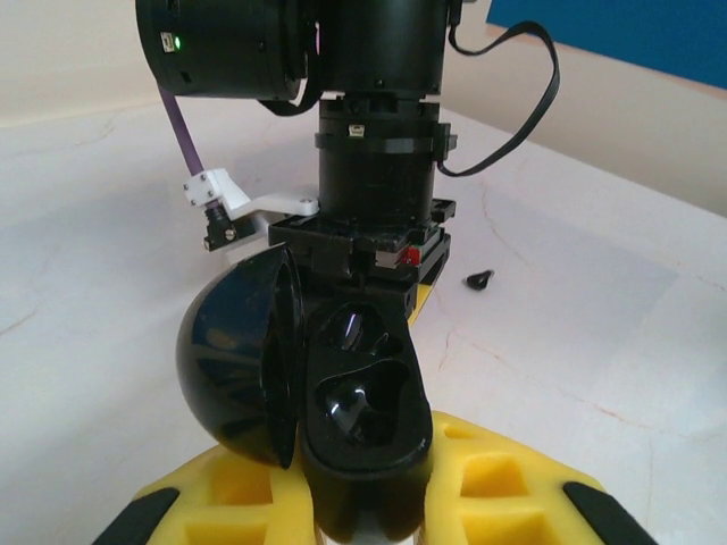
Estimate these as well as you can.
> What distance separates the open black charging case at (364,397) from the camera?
That's 77 mm.
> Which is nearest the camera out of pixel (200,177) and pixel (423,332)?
It looks like pixel (200,177) is nearer.
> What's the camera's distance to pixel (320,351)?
I'd estimate 81 mm.
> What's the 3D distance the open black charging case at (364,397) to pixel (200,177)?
About 189 mm apart.
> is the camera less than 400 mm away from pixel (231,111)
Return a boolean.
false
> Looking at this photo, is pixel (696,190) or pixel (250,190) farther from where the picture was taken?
I'd go with pixel (696,190).
